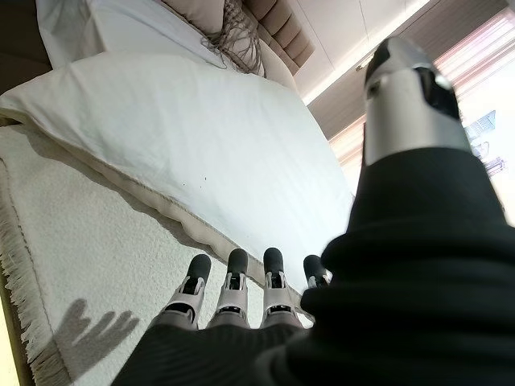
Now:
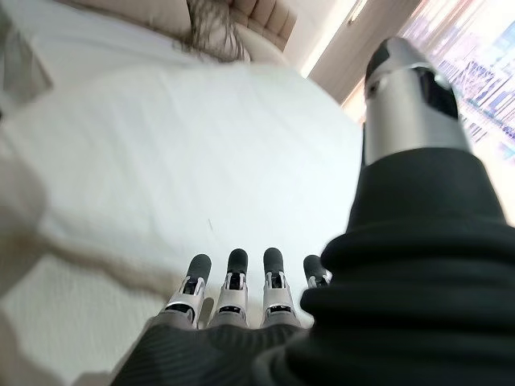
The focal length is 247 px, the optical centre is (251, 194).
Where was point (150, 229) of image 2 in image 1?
[162, 169]
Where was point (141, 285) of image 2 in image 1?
[143, 206]
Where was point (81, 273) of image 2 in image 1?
[100, 188]
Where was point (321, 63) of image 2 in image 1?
[325, 96]
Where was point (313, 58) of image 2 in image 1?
[319, 89]
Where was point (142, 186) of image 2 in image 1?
[163, 140]
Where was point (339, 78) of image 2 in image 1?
[336, 114]
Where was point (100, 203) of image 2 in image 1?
[132, 142]
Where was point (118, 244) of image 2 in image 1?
[138, 172]
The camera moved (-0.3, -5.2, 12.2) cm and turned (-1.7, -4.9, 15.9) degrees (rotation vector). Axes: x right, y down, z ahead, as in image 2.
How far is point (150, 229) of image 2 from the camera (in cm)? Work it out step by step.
Same point in image 1: (162, 169)
Lens distortion: small
Corrected for the turn = (162, 169) rotated by (1.7, 4.9, -15.9) degrees = (181, 184)
Shift in y = 184 − 229 = -45 px
Pixels from centre = 184 − 194 = -10 px
Depth = (focal length × move down − pixels from centre × move ahead) / shift = (247 × (-5.2) − (-10) × 12.2) / (-45) = (-1284.4 − (-122)) / (-45) = -1162.4 / (-45) = 25.8 cm
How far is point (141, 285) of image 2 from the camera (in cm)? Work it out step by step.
Same point in image 1: (143, 206)
Lens distortion: small
Corrected for the turn = (143, 206) rotated by (1.7, 4.9, -15.9) degrees = (173, 224)
Shift in y = 224 − 285 = -61 px
Pixels from centre = 224 − 194 = 30 px
Depth = (focal length × move down − pixels from centre × move ahead) / shift = (247 × (-5.2) − 30 × 12.2) / (-61) = (-1284.4 − 366) / (-61) = -1650.4 / (-61) = 27.1 cm
